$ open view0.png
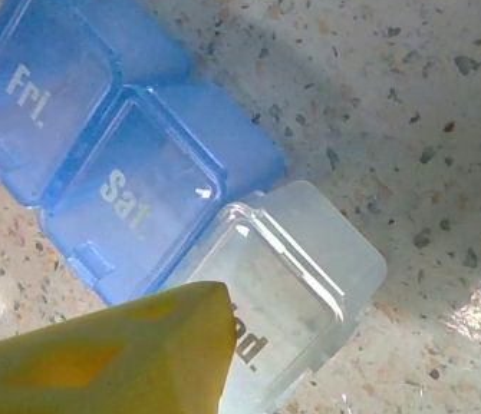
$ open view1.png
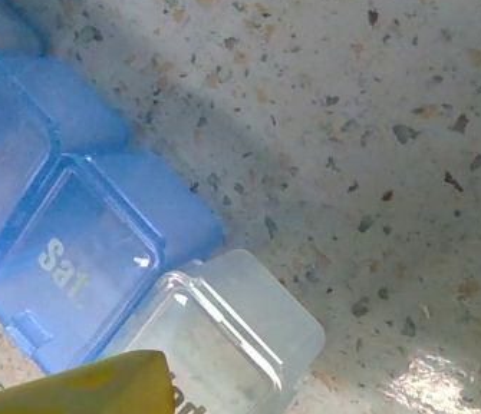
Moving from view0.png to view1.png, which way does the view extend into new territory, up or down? Up
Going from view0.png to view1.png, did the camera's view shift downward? No
